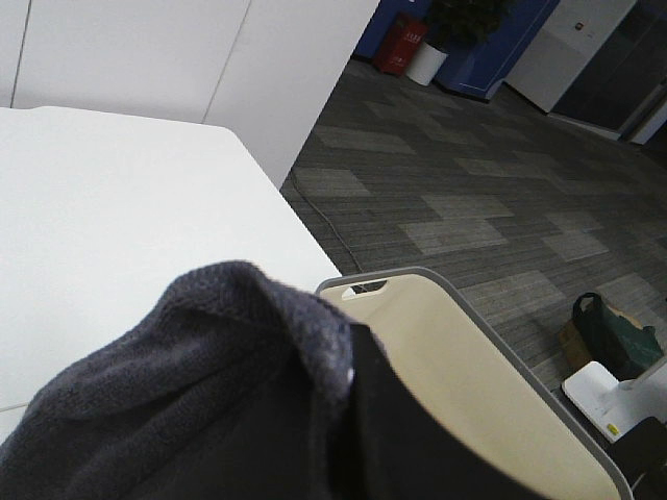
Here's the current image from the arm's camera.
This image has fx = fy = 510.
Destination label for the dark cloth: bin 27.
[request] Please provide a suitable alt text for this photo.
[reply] A dark, crumpled cloth is seen above a white table and a beige bin, with a grey patterned carpet beyond.
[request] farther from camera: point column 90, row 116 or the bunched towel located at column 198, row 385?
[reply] Point column 90, row 116.
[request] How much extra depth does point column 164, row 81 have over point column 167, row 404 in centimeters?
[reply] 98.2 centimeters.
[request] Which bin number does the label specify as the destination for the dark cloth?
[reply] The label specifies bin 27 as the destination.
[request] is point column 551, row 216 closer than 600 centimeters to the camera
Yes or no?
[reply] Yes.
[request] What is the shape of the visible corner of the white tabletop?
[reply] The visible corner of the tabletop is rounded.
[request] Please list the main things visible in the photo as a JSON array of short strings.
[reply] ["dark cloth", "white tabletop", "beige bin with a grey rim", "patterned carpet floor", "dark green and brown bag-like object", "white planter with a plant", "red object"]
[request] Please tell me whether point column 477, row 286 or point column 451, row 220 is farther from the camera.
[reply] Point column 451, row 220.
